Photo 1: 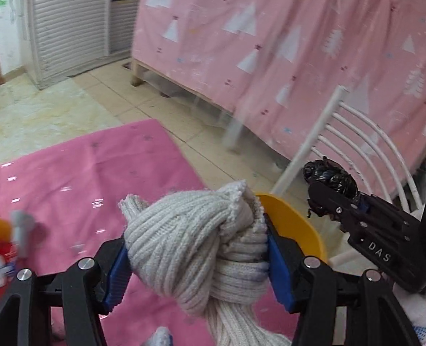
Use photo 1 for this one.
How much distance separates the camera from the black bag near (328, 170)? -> ~20.1 centimeters
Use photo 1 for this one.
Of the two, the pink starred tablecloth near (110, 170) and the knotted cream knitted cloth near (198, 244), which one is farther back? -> the pink starred tablecloth
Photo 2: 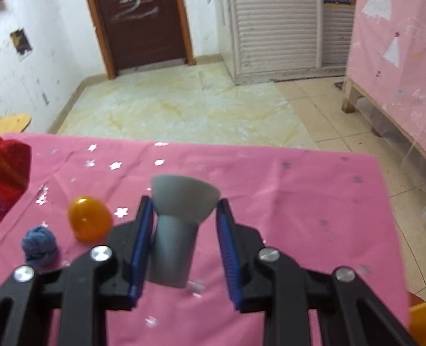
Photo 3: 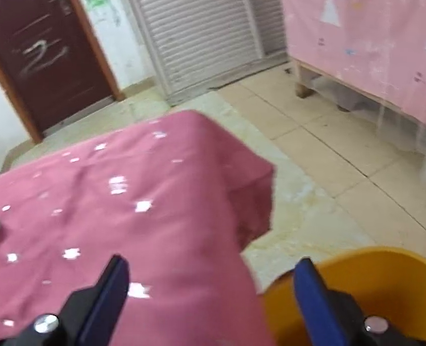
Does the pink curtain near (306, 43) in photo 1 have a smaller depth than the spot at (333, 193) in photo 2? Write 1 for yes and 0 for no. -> 0
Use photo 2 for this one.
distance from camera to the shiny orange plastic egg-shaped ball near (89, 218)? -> ~20.0 centimeters
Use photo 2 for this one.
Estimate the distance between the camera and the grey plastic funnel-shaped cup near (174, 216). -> ~10.5 centimeters
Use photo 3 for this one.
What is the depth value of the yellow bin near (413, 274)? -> ~24.5 centimeters
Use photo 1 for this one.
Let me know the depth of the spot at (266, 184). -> ~135.7 centimeters
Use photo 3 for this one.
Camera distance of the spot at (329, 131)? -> ~146.4 centimeters
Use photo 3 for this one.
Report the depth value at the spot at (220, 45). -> ~203.3 centimeters
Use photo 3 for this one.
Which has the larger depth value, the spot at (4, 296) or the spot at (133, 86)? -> the spot at (133, 86)
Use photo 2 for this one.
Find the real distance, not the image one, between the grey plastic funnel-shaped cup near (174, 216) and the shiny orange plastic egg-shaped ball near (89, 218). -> ~13.3 centimeters
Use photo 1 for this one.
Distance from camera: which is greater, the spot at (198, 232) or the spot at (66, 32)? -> the spot at (66, 32)
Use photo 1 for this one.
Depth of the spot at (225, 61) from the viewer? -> ~117.3 centimeters
